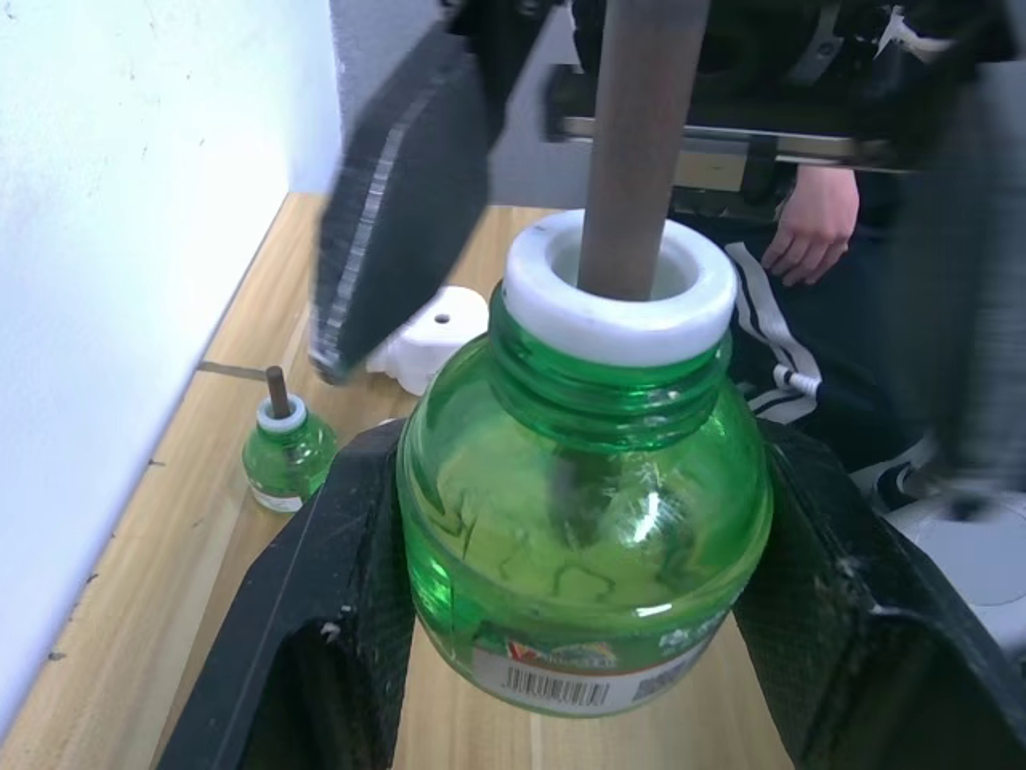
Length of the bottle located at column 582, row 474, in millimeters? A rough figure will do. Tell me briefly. 57 mm end to end.
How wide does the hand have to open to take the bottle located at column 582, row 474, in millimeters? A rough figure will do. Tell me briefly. Something like 40 mm.
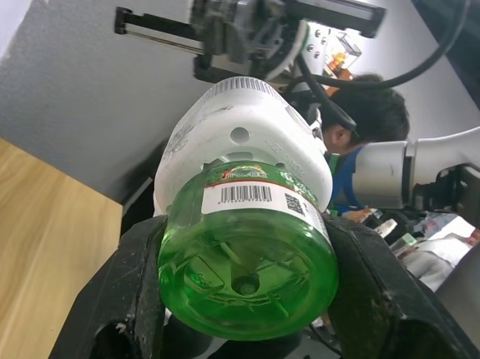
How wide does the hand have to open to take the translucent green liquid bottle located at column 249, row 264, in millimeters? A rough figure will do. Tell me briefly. Something like 39 mm.
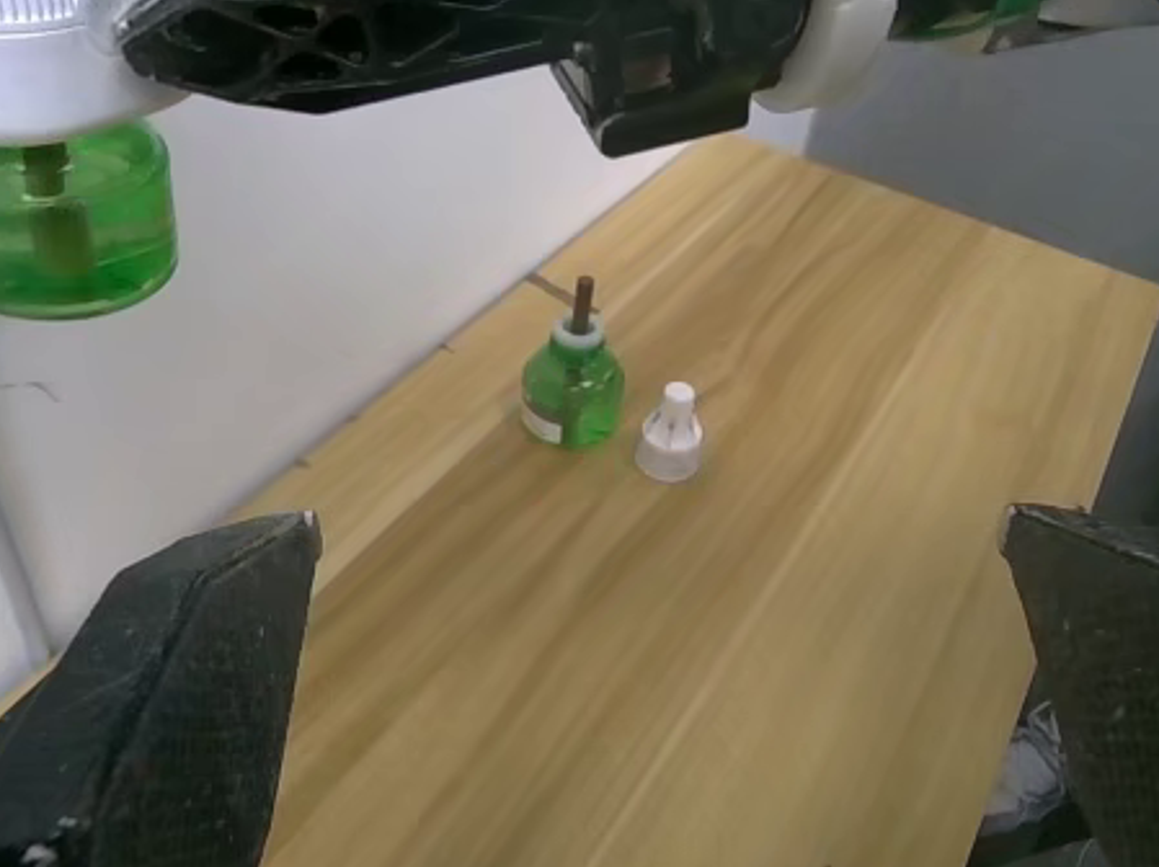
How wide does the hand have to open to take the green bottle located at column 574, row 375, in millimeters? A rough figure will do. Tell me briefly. Something like 38 mm.
